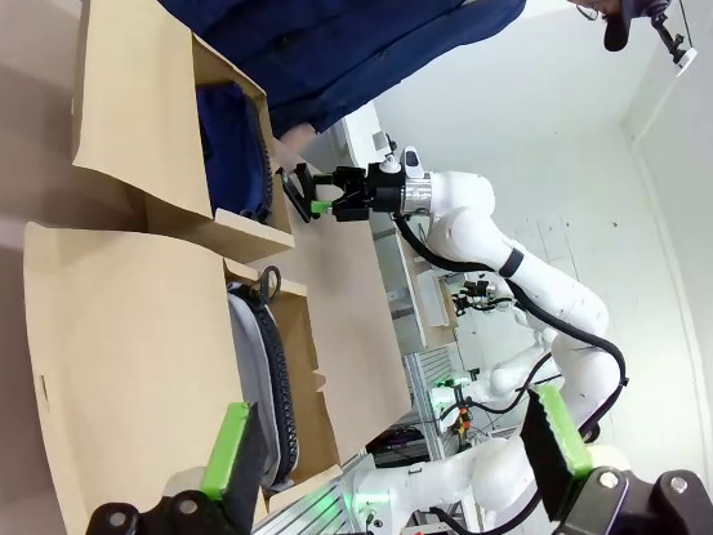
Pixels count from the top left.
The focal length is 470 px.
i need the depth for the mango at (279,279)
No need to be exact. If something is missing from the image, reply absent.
absent
